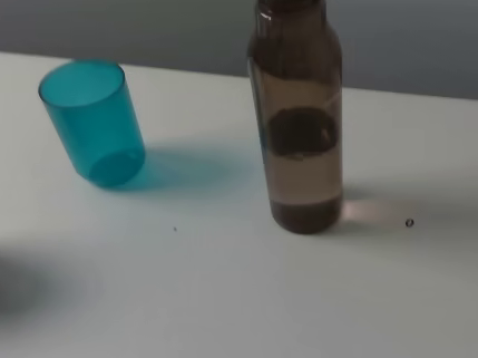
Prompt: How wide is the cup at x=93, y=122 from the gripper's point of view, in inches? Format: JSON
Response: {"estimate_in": 2.4}

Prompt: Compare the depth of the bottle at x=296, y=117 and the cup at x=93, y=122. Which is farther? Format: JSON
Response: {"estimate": "cup"}

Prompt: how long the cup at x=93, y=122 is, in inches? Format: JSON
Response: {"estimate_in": 4.1}

